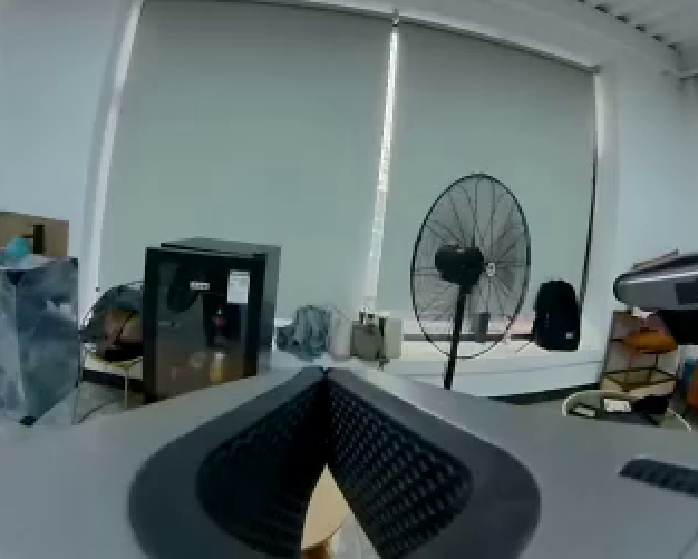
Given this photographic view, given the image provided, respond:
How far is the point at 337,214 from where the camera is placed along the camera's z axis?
6.612 ft

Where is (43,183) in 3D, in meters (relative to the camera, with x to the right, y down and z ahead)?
(-1.848, -0.484, 1.523)

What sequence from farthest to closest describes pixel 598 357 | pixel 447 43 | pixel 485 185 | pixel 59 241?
pixel 598 357, pixel 447 43, pixel 59 241, pixel 485 185

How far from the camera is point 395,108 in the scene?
191.5 centimetres

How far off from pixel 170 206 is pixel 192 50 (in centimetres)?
102.3

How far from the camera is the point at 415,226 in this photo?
2.095m

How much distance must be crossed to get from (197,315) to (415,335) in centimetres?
155.6

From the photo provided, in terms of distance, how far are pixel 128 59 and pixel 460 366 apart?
2.909 metres

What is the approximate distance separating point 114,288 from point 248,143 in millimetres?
1123

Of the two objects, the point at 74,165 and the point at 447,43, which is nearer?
the point at 74,165

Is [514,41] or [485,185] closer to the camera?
[485,185]

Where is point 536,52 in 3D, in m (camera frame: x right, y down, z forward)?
(1.445, -1.616, 1.954)

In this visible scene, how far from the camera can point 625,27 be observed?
1.716 metres

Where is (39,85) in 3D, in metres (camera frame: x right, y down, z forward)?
(-1.967, -1.111, 1.380)

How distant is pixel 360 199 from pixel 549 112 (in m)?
1.584

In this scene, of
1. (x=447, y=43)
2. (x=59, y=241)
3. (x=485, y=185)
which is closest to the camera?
(x=485, y=185)

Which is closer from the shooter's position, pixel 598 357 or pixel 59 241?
pixel 59 241

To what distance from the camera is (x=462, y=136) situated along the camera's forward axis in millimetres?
2012

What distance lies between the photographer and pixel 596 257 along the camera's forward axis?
2.283 meters

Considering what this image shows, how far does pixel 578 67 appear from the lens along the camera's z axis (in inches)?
80.15

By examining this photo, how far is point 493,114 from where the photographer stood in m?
2.010

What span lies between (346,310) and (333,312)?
0.392 ft

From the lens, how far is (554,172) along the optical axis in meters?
2.158
